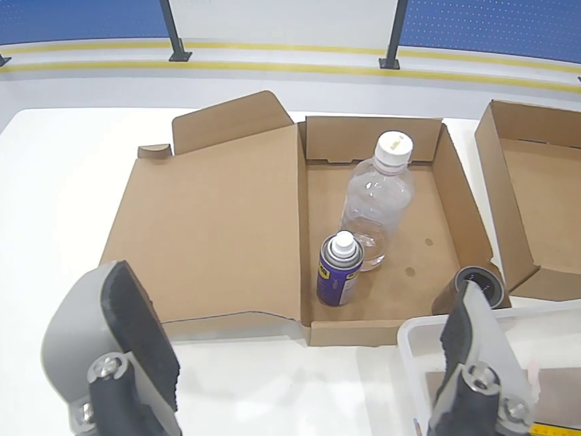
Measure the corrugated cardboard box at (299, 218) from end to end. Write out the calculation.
Actual span: about 49.8 cm
Edges: (120, 205), (485, 233)
Span in pixels = sqrt((485 - 120)^2 + (233 - 205)^2) = 366 px
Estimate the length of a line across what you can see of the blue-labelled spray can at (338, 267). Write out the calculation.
Actual span: about 4.2 cm
Edges: (318, 265), (359, 271)
Span in pixels = sqrt((359 - 318)^2 + (271 - 265)^2) = 41 px
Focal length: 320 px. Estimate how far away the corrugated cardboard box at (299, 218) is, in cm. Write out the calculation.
Distance from the camera = focal length * actual span / span in pixels = 320 * 49.8 / 366 = 43.5 cm
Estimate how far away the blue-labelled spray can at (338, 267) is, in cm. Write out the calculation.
Distance from the camera = focal length * actual span / span in pixels = 320 * 4.2 / 41 = 32.8 cm
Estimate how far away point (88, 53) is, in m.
2.280
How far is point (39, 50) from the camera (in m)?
2.294
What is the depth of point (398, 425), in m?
0.330
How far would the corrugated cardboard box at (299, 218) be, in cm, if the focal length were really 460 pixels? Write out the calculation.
Distance from the camera = focal length * actual span / span in pixels = 460 * 49.8 / 366 = 62.6 cm
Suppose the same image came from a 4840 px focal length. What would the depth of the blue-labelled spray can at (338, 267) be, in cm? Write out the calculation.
Distance from the camera = focal length * actual span / span in pixels = 4840 * 4.2 / 41 = 495.8 cm
